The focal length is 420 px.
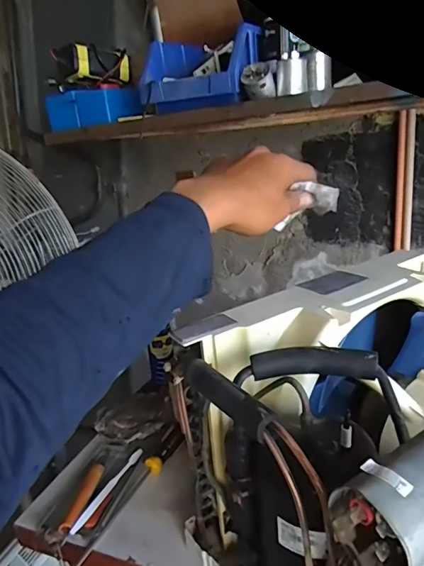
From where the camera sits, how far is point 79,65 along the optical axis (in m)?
0.88

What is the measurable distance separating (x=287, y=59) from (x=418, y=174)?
602 millimetres

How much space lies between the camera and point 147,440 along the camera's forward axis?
0.73 m

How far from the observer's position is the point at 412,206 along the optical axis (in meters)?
1.15

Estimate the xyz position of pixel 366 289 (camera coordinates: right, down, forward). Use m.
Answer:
(0.179, 0.007, 0.492)

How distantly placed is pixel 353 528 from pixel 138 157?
46.09 inches

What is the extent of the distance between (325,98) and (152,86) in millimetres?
317

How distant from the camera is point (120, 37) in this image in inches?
47.63

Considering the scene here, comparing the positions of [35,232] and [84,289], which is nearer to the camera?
[84,289]

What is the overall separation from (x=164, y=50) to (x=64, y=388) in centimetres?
76.4

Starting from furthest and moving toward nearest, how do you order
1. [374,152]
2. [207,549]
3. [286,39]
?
[374,152] → [286,39] → [207,549]

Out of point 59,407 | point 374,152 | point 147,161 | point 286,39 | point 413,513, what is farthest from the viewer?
point 147,161

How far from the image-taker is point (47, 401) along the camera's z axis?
0.860 feet

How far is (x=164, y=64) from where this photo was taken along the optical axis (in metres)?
0.82

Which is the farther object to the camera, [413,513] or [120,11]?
[120,11]

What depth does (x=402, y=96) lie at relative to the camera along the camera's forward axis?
2.117 feet

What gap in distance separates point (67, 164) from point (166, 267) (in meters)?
1.15

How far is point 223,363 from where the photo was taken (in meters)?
0.44

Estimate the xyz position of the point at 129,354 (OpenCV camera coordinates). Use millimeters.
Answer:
(-63, 55, 324)

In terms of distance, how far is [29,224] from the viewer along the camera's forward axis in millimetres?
794

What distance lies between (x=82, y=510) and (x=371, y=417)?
0.41 m

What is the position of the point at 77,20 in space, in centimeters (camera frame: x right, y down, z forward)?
(-36.8, -71.7, 115.7)

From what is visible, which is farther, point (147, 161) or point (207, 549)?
point (147, 161)
